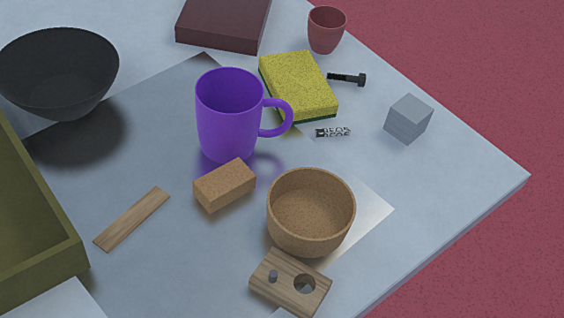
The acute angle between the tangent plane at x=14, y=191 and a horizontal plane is 0 deg.
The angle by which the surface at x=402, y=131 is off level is 90 deg.
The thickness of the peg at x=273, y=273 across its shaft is 0.9cm.
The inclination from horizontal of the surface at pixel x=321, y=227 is 0 deg.
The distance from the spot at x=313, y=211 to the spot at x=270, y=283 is 10.9cm.
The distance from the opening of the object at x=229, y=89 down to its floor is 8.4cm.
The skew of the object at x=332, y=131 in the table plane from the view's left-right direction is 10 deg.
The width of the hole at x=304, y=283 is 2.2cm.
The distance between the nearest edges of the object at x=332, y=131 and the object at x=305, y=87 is 1.8cm.
